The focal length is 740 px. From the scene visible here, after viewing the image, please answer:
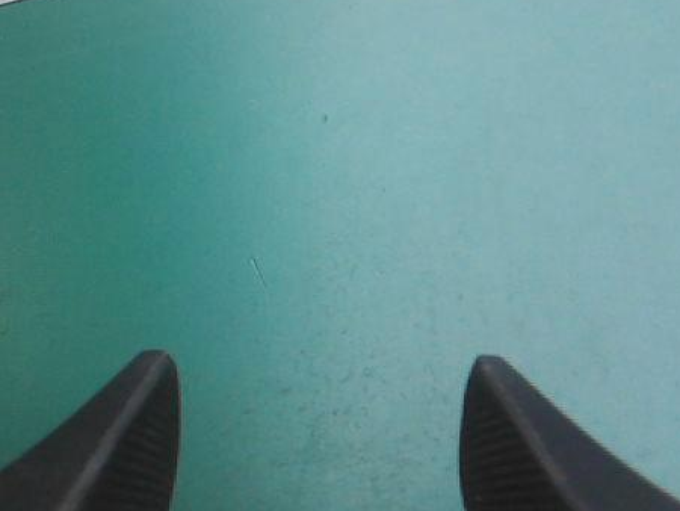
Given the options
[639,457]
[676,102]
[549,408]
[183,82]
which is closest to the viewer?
[549,408]

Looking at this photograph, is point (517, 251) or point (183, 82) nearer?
point (517, 251)

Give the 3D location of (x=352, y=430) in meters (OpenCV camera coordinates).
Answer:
(0.006, 0.080, 0.349)

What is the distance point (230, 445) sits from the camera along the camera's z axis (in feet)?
1.18

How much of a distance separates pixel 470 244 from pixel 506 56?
0.11 meters

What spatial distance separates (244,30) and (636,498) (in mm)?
409

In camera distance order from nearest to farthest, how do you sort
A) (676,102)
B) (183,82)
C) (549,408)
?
(549,408), (676,102), (183,82)

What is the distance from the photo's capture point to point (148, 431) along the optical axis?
10.3 centimetres

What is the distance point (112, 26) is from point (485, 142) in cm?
25.5

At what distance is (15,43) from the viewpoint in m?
0.49

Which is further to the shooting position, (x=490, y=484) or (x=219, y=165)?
(x=219, y=165)

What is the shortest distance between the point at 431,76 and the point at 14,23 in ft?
0.95

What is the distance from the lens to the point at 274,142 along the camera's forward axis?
413 millimetres

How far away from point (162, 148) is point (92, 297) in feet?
0.31

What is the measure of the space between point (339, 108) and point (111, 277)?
0.16 m

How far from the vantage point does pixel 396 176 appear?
0.39 metres

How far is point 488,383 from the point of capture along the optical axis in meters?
0.11

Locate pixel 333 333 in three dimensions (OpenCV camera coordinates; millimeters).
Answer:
(-3, 38, 367)

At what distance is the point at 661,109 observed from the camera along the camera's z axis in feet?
1.22

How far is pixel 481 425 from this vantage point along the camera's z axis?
110 millimetres

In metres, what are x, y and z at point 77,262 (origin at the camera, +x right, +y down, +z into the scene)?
(-0.146, 0.004, 0.413)

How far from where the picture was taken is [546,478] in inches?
3.43

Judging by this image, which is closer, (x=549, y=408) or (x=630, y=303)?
(x=549, y=408)
